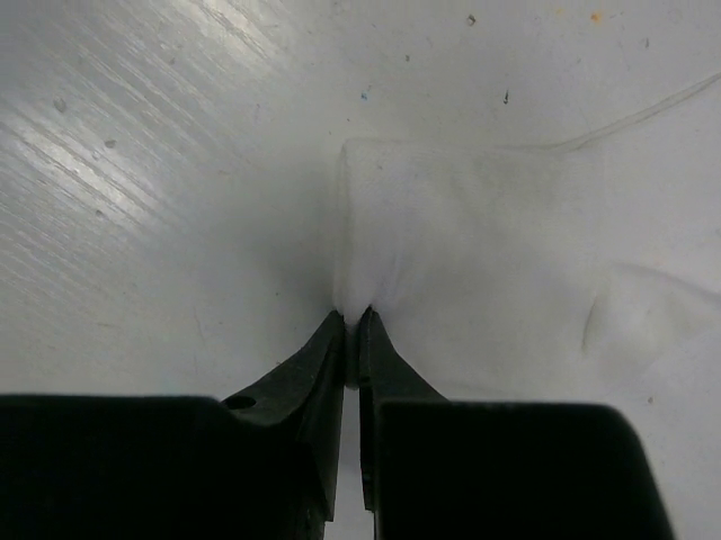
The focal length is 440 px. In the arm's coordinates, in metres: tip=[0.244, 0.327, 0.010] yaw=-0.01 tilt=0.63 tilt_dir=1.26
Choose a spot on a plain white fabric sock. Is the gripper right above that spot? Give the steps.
Plain white fabric sock: pixel (526, 275)
Going straight down, the gripper lands at: (351, 317)
Error right in the picture: about 0.065 m
Error up in the picture: about 0.011 m
Picture right, in the arm's axes = (cos(yaw), sin(yaw)) = (cos(-0.01), sin(-0.01)) = (1.000, -0.010)
Picture up, in the arm's axes = (-sin(yaw), cos(yaw)) = (0.010, 1.000)
Move = error right * picture right + error up * picture up = 0.065 * (1.000, -0.010) + 0.011 * (0.010, 1.000) = (0.065, 0.010) m
Goal = tip + move = (0.244, 0.327) + (0.065, 0.010) = (0.309, 0.337) m
Length of the move = sqrt(0.065^2 + 0.010^2) = 0.066 m
Lined up (within 0.02 m)? 0.066 >= 0.02, so no
